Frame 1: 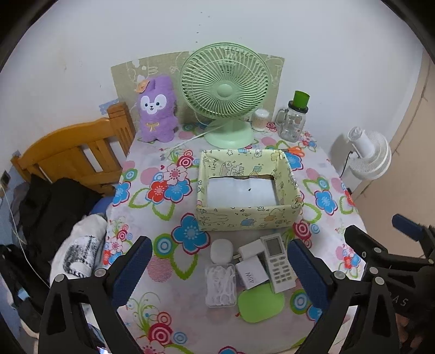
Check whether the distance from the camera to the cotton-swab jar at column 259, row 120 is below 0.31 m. No
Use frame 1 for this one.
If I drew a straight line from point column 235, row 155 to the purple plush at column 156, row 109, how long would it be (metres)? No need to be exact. Approx. 0.30 m
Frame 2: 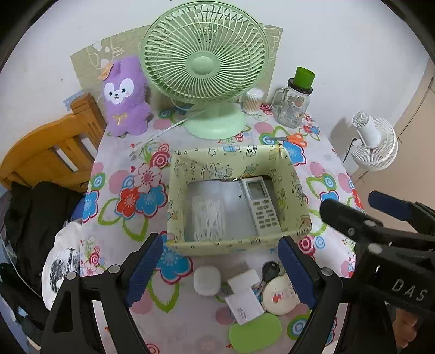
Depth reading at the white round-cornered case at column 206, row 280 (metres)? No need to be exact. Approx. 0.24 m
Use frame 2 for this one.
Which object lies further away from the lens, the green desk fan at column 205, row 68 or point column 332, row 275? The green desk fan at column 205, row 68
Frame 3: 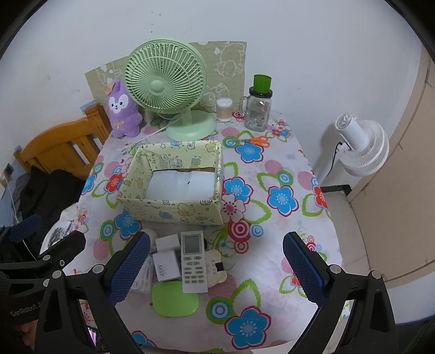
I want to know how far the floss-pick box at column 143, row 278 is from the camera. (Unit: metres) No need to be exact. Approx. 0.29 m
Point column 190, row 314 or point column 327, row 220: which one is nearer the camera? Point column 190, row 314
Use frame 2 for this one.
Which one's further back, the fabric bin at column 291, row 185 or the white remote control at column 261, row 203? The white remote control
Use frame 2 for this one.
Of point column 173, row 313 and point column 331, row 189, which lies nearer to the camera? Point column 173, row 313
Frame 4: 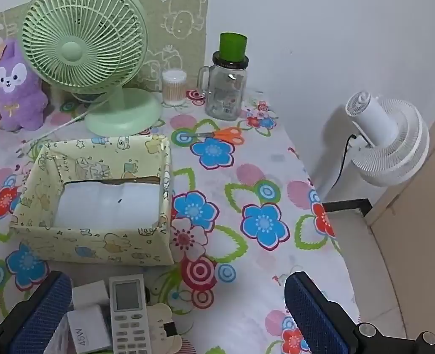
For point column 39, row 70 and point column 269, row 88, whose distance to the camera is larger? Point column 269, row 88
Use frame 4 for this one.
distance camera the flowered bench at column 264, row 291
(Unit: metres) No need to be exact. Approx. 0.33 m
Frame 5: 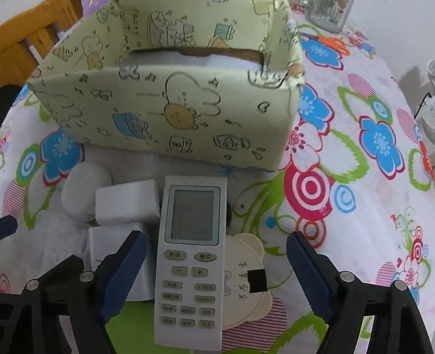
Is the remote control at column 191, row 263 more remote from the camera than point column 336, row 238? No
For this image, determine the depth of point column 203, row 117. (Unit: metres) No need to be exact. Approx. 0.11 m
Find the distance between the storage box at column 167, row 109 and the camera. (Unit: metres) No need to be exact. Approx. 0.11 m
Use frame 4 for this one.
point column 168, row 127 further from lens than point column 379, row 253 No
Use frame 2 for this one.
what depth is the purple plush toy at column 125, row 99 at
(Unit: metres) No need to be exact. Approx. 0.32 m
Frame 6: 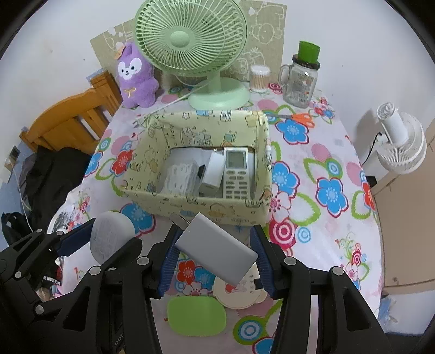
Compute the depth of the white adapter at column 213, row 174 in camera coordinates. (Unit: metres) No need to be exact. Approx. 0.25 m
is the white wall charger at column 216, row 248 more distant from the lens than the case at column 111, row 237 No
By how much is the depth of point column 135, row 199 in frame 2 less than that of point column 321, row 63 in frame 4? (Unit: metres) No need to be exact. 0.34 m
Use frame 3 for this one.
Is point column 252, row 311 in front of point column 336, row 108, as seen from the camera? Yes
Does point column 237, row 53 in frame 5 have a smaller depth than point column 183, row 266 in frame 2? Yes
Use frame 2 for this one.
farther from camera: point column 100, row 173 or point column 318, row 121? Point column 318, row 121
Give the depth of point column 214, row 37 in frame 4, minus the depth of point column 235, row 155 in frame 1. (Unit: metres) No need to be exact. 0.18 m
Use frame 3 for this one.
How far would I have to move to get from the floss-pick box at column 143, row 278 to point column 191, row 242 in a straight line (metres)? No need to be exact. Approx. 0.13 m
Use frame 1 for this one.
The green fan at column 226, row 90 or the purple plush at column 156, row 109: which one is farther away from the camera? The purple plush
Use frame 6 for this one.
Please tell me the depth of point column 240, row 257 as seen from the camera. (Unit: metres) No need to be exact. Approx. 0.09 m
